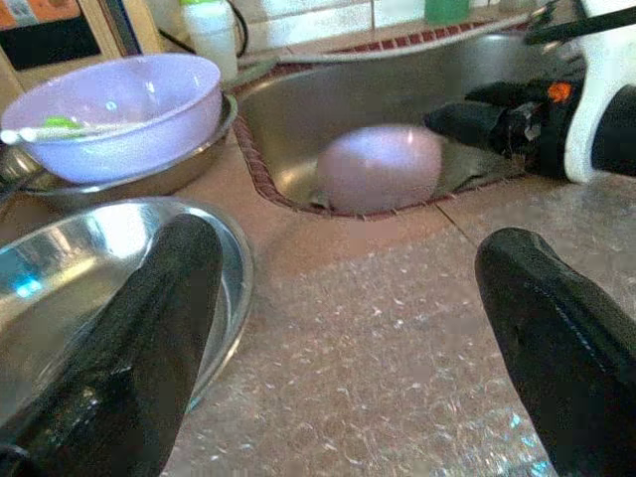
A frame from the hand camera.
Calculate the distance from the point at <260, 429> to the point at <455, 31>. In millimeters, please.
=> approx. 563 millimeters
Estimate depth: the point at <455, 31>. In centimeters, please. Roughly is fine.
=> approx. 54 centimeters
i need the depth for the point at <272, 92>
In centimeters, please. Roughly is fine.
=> approx. 48 centimeters
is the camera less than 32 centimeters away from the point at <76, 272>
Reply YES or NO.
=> YES
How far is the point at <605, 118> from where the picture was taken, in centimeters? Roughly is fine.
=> approx. 21 centimeters
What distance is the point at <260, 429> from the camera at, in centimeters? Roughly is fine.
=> approx. 15 centimeters
